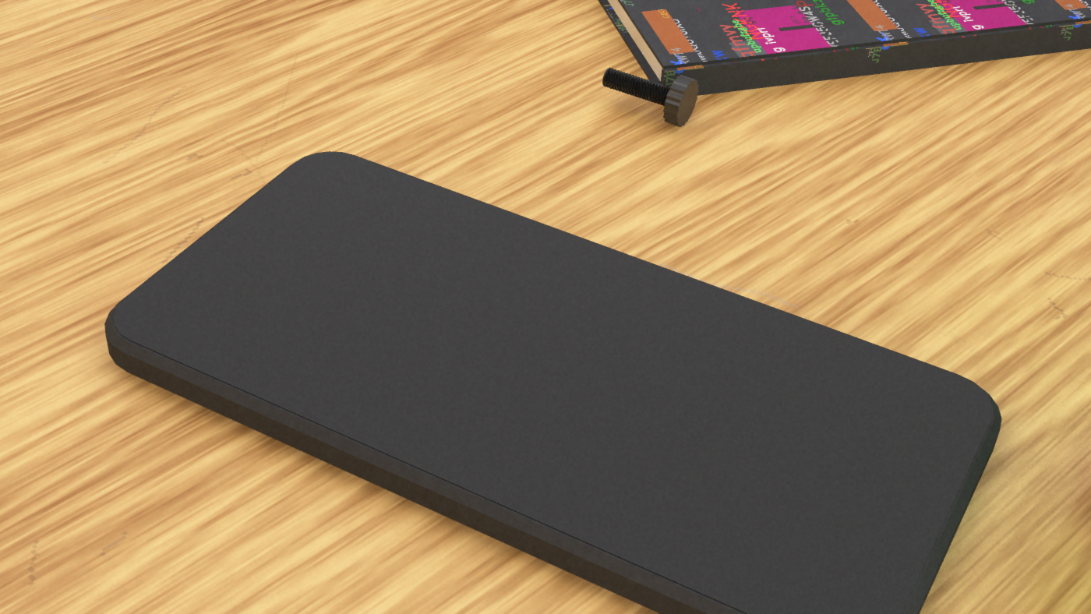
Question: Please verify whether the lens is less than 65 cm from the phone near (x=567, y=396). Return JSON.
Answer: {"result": true}

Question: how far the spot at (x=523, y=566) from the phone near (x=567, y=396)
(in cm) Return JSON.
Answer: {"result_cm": 3.6}

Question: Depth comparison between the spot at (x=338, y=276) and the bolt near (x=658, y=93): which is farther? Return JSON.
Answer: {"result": "bolt near (x=658, y=93)"}

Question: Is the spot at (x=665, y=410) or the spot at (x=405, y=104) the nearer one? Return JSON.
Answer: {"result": "spot at (x=665, y=410)"}

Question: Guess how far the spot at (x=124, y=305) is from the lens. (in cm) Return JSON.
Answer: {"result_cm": 28.9}

